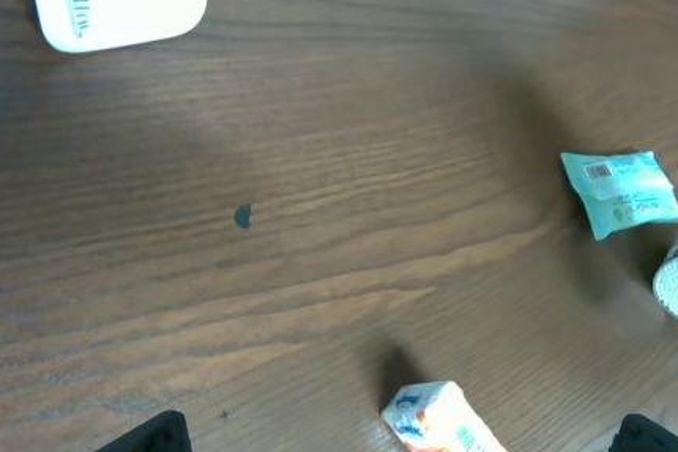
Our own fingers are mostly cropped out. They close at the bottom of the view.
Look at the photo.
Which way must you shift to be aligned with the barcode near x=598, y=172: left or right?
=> right
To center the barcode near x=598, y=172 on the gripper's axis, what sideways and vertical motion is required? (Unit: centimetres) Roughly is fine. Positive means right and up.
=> (18, -6)
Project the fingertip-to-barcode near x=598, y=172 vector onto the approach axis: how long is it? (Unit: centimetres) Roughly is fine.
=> 39
